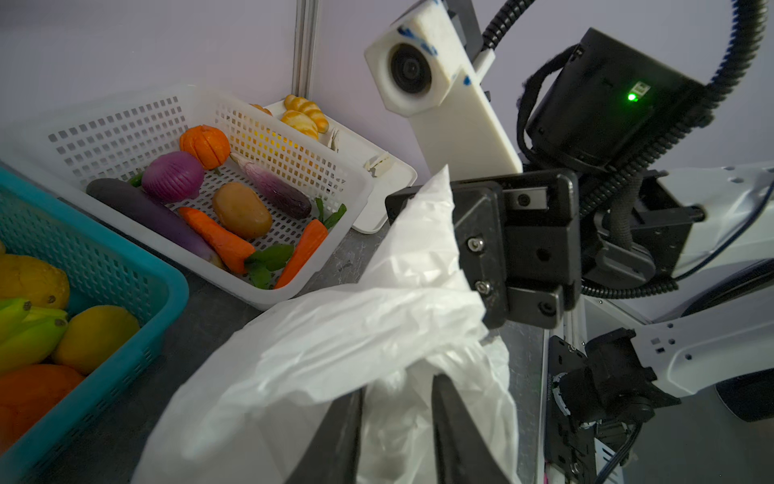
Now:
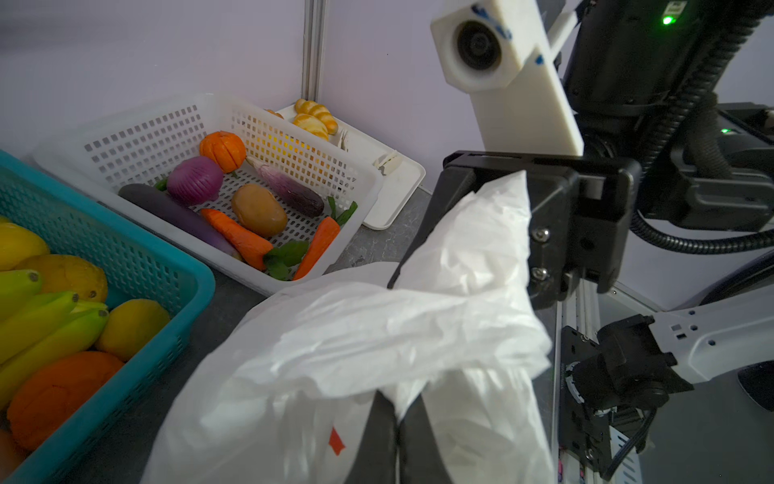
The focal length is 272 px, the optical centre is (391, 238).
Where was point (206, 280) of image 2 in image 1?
[178, 287]
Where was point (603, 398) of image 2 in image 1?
[589, 411]
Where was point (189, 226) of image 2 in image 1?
[164, 226]
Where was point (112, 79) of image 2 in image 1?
[83, 64]
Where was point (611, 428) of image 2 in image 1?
[596, 441]
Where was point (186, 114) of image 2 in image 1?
[165, 105]
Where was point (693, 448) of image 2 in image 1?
[674, 459]
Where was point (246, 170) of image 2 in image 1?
[230, 167]
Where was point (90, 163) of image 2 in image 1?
[55, 155]
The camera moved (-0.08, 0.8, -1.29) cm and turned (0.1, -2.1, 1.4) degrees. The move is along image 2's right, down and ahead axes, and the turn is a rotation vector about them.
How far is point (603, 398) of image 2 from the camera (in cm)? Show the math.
In image 1: (589, 411)
Lens distortion: small, but non-square pixels can throw off triangulation
Depth ≈ 37.5 cm
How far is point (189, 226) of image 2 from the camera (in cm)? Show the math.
In image 1: (164, 226)
Lens distortion: small
Without the rotation = (164, 226) rotated by (-0.1, 2.1, -1.4) degrees = (180, 232)
Shift in x = 180 - 189 = -9 px, too small to triangulate
Depth ≈ 35.9 cm
